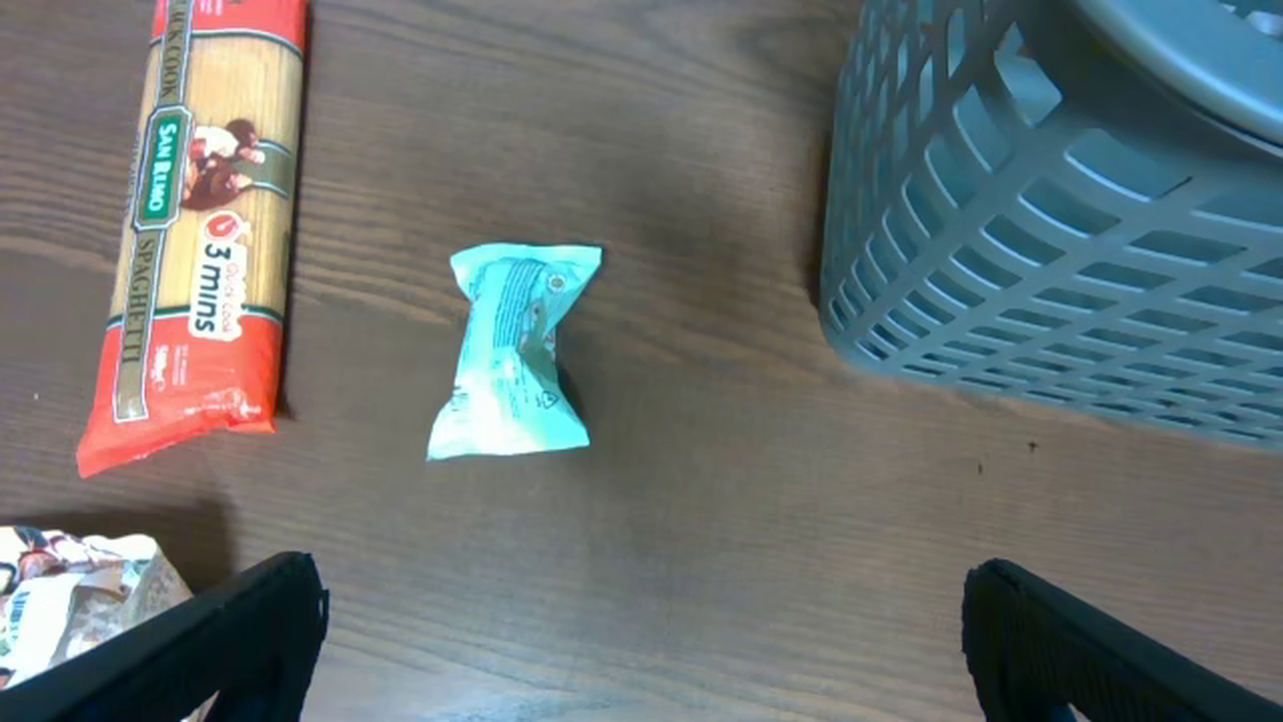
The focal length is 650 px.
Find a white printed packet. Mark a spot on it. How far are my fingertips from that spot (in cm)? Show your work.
Where the fingertips would meet: at (639, 592), depth ~ 9.5 cm
White printed packet: at (506, 418), depth ~ 32.4 cm
Ahead = object depth - fingertip depth = 32.4 - 9.5 = 22.9 cm
Right of the fingertips ~ -6.8 cm
Down from the fingertips ~ -0.6 cm
Total distance = sqrt(ahead**2 + right**2 + down**2) = sqrt(22.9**2 + (-6.8)**2 + (-0.6)**2) = 23.9 cm
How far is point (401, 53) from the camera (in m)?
0.431
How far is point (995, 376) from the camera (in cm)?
32.7
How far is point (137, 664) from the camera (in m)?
0.063
